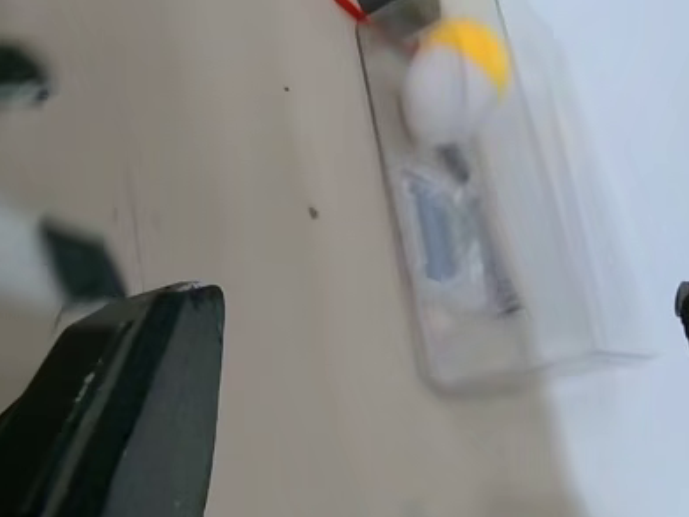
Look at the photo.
(1) depth of the surface at (134, 444)
Solution: 65 millimeters.
(2) Find the depth of the surface at (391, 150).
Solution: 420 millimeters.
(3) how far away is the surface at (338, 20) from the camera in this shot
Solution: 425 millimeters.
